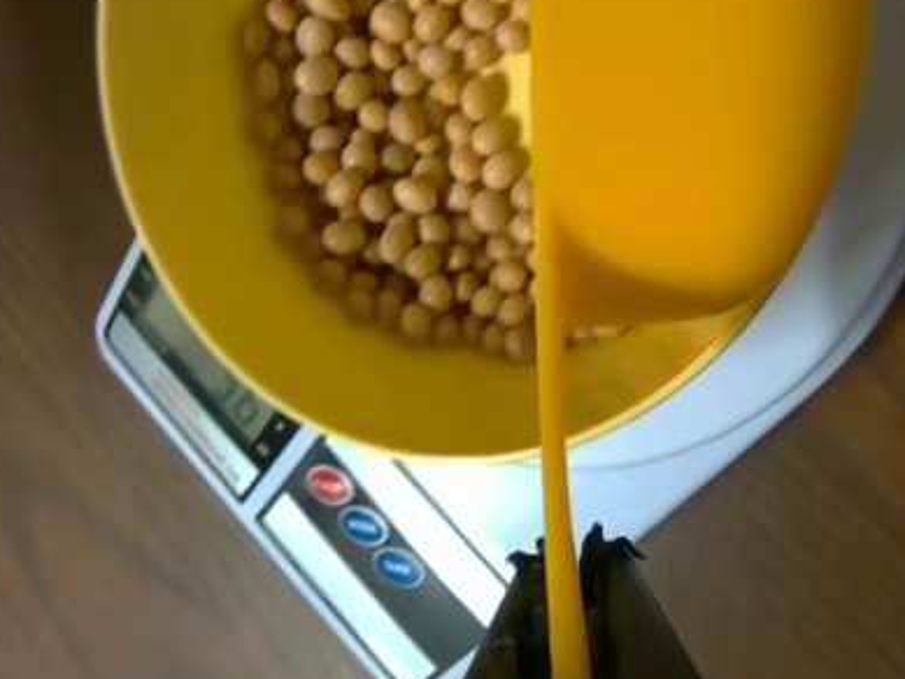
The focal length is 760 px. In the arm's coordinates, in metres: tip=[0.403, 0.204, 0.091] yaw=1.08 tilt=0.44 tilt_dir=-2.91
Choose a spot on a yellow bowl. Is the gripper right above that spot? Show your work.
Yellow bowl: at (168, 233)
Spot straight below the gripper: (658, 467)
Offset right in the image ≈ -0.074 m
Offset up in the image ≈ 0.050 m
Image right, in the arm's axes = (cos(yaw), sin(yaw)) = (cos(1.08), sin(1.08)) = (0.471, 0.882)
Image up, in the arm's axes = (-sin(yaw), cos(yaw)) = (-0.882, 0.471)
Move = offset right * image right + offset up * image up = -0.074 * (0.471, 0.882) + 0.050 * (-0.882, 0.471) = (-0.079, -0.042) m
New position = tip + move = (0.403, 0.204) + (-0.079, -0.042) = (0.324, 0.162) m
Length of the move = sqrt((-0.079)^2 + (-0.042)^2) = 0.089 m
Lined up (within 0.02 m)? 0.089 >= 0.02, so no
